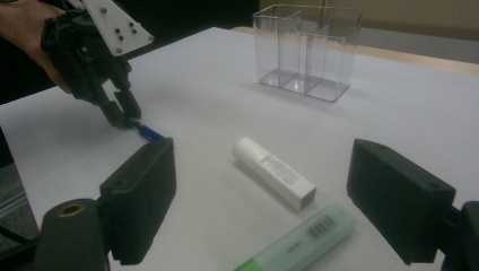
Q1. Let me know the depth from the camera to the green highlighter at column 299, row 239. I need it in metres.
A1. 0.170

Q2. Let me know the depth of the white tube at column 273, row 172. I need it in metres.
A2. 0.215

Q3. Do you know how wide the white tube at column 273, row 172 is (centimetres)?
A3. 2.5

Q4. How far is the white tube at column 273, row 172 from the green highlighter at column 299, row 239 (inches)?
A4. 2.4

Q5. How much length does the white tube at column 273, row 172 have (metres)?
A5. 0.087

